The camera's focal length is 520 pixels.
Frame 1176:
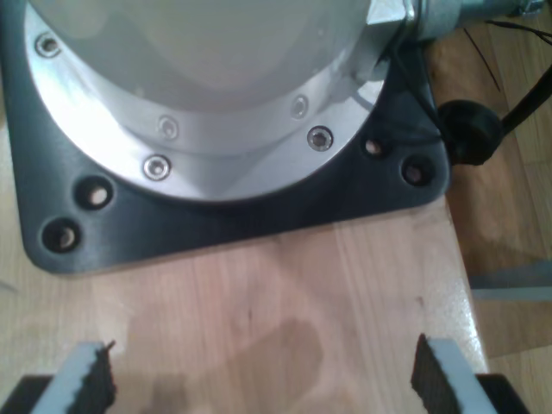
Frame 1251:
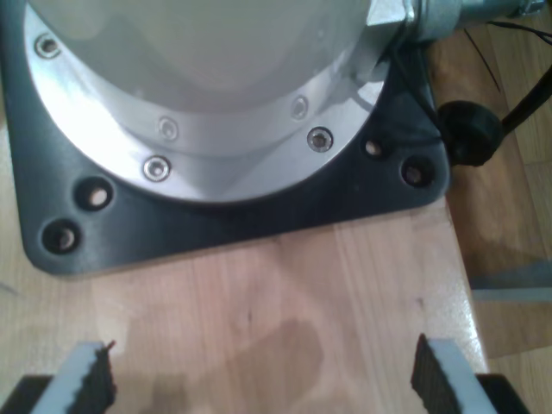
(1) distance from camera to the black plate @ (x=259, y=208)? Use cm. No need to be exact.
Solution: 18 centimetres.
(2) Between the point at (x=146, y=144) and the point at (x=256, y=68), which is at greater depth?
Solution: The point at (x=146, y=144).
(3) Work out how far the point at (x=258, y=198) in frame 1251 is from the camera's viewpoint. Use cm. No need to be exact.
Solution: 17 centimetres.
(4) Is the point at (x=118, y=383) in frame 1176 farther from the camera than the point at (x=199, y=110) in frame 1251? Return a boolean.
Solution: True
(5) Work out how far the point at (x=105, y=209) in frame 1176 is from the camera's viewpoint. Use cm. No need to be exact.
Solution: 18 centimetres.
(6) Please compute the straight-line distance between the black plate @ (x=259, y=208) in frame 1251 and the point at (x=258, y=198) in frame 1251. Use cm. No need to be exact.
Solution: 1 centimetre.
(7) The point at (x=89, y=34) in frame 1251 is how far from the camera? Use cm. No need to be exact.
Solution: 12 centimetres.
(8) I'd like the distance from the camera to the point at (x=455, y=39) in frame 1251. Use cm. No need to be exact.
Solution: 106 centimetres.
